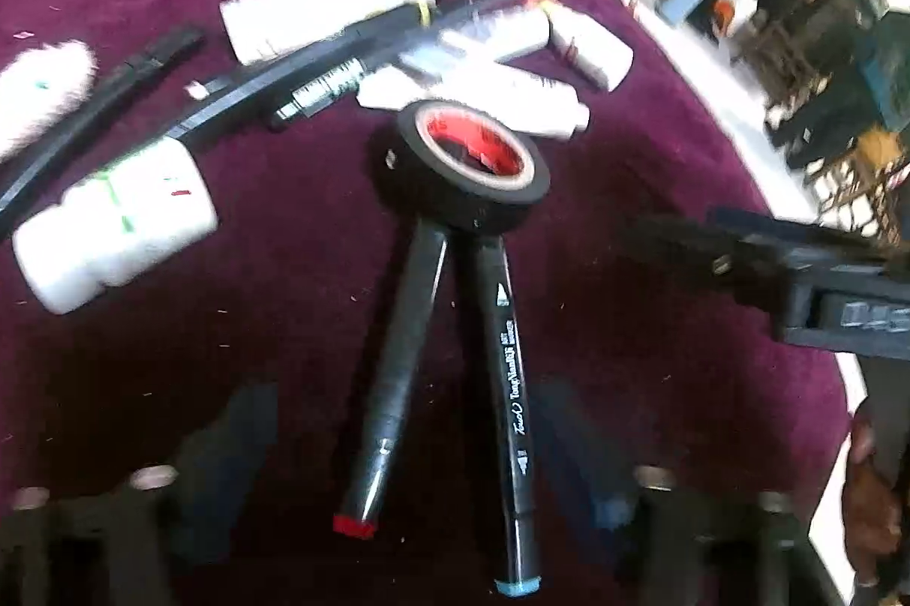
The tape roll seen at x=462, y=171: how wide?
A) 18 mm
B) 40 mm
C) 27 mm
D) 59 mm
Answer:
D
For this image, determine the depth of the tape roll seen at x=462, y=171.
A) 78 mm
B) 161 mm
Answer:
B
